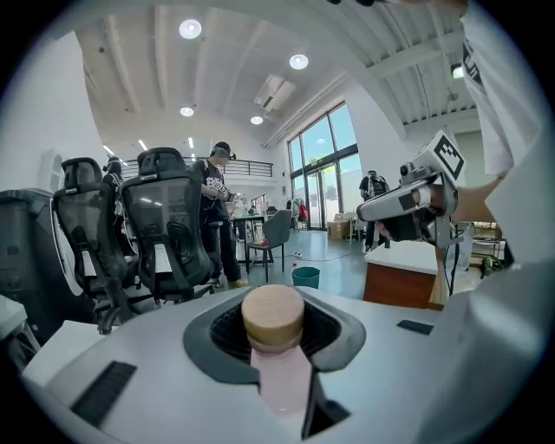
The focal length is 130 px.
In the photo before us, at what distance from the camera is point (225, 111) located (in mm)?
4368

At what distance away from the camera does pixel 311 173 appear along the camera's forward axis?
15.696ft

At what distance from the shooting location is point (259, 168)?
19.309ft

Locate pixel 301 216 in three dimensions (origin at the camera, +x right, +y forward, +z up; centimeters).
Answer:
(99.2, 499.2, 23.3)

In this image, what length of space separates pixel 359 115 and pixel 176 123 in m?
6.750

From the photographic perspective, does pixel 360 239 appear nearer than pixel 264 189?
Yes

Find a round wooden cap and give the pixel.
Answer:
(272, 315)

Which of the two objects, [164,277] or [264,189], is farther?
[264,189]

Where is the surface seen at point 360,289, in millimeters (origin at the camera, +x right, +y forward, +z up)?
(804, 1039, -636)

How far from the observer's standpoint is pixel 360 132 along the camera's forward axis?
2.629m

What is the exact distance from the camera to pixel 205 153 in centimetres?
497.7

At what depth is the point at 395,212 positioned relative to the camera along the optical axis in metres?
0.132

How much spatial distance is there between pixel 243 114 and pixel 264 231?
6148 mm

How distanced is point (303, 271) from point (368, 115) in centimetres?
392.2

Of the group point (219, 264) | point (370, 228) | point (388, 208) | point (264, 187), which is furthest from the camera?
point (264, 187)

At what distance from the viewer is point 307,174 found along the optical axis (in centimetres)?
495.2

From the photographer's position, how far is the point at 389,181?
2.294m

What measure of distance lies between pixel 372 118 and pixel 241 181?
5109mm
